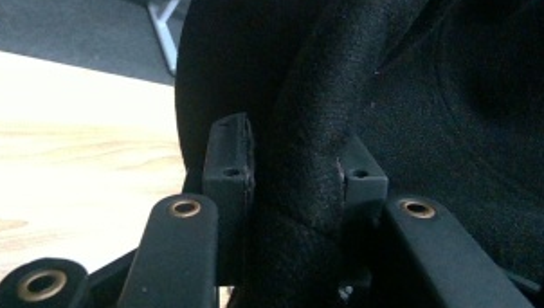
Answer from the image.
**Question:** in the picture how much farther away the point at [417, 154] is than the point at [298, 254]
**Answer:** approx. 9.9 cm

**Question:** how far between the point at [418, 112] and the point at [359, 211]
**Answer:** approx. 11.0 cm

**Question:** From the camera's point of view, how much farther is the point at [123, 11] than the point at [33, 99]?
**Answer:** approx. 124.8 cm

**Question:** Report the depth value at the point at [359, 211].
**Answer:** approx. 8.0 cm

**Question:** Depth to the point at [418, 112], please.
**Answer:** approx. 17.6 cm

